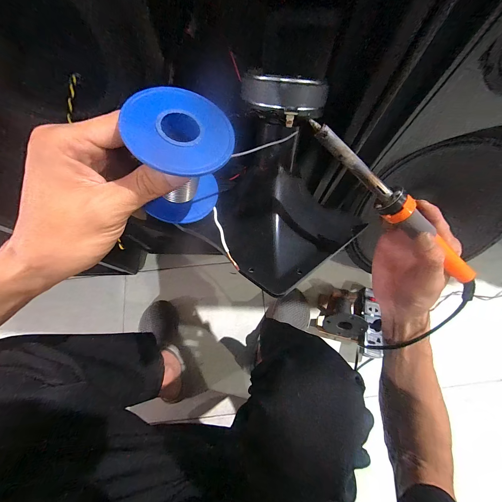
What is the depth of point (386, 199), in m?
0.194
